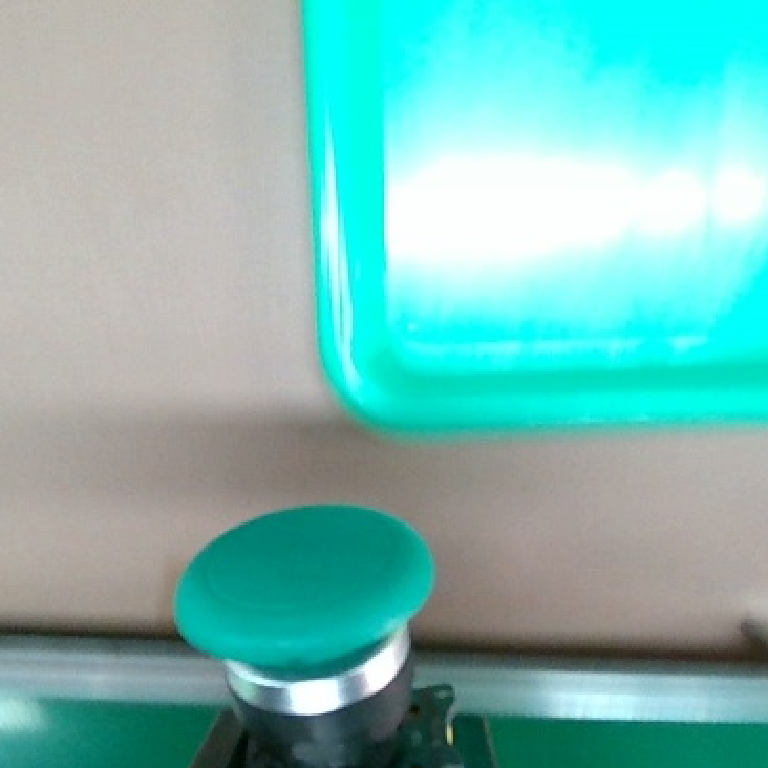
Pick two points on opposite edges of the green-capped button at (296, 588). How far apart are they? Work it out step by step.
Actual span: about 4.0 cm
Opposite edges: (179, 588), (431, 588)
Span in pixels = 431 - 179 = 252 px
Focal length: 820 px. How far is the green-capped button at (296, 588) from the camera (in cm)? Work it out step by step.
Distance from the camera = focal length * actual span / span in pixels = 820 * 4.0 / 252 = 13.0 cm
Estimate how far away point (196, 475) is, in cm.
27.8
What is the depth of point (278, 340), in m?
0.27
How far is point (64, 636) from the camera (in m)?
0.29
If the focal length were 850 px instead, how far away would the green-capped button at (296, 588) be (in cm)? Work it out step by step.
Distance from the camera = focal length * actual span / span in pixels = 850 * 4.0 / 252 = 13.5 cm
